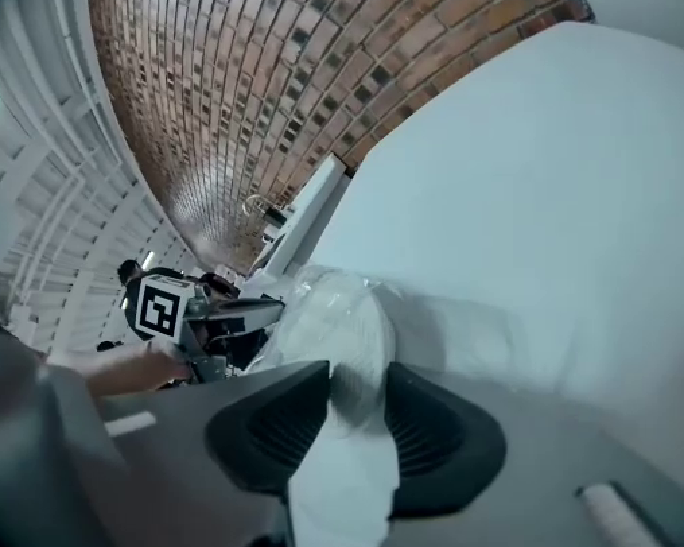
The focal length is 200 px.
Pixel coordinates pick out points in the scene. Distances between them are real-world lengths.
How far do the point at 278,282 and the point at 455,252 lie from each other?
20.56 inches

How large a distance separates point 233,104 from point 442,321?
98.9 centimetres

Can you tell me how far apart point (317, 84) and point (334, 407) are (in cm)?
73.5

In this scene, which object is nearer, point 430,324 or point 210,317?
point 430,324

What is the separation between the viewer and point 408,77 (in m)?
0.365

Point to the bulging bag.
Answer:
(334, 318)

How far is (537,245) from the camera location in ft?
0.252

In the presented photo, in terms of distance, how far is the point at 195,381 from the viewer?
8.88 inches

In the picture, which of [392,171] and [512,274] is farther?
[392,171]

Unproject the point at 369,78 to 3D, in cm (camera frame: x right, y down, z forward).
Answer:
(6.3, -51.5, 40.5)

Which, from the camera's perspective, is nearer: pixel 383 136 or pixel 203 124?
pixel 383 136

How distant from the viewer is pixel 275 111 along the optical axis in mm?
600

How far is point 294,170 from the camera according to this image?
0.860 meters

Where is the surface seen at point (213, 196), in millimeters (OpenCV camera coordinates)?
(-1033, -601, 1432)

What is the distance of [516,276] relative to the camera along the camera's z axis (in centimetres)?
8.1

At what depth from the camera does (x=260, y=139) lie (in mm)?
752

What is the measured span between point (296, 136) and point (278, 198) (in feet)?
1.641

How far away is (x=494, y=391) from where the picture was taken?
67 mm
